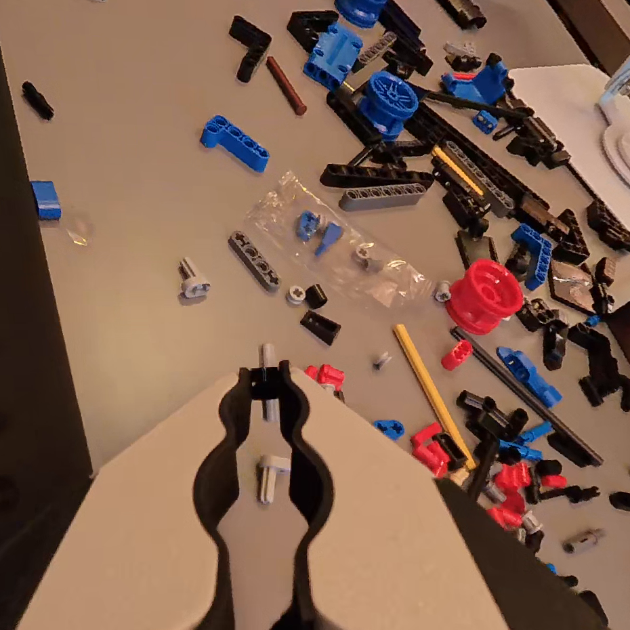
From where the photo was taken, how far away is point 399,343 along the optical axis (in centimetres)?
25.5

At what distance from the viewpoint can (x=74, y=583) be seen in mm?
66

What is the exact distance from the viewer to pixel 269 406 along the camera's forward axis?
0.201m

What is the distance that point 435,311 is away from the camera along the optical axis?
0.918 ft

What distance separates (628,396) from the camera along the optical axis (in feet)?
0.995

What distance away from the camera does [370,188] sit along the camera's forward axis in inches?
11.79

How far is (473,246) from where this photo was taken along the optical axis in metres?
0.319

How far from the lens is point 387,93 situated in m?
0.339
